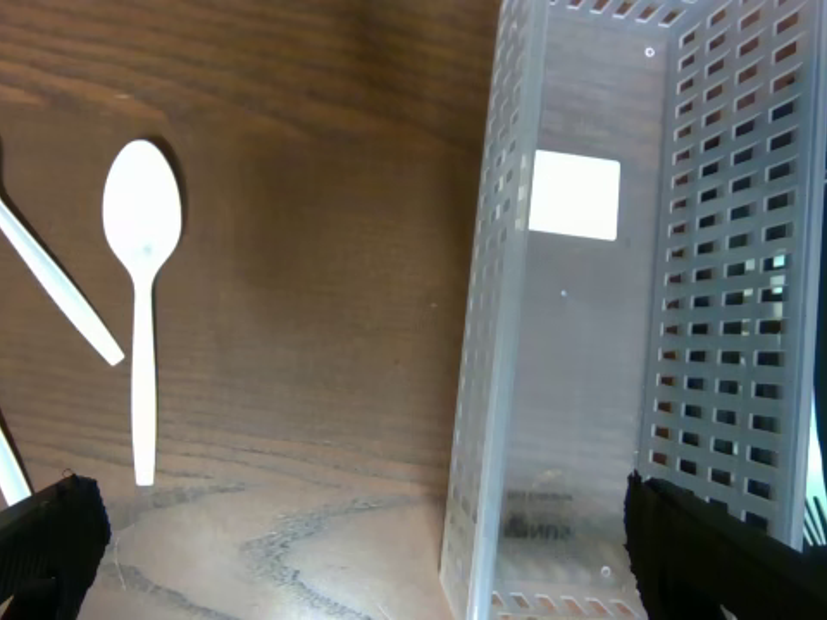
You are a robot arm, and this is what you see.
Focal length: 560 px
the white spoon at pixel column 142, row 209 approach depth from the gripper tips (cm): 20.4
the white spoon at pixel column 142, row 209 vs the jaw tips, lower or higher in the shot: higher
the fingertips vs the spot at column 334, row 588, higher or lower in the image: higher
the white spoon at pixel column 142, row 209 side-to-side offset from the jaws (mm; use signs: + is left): 109
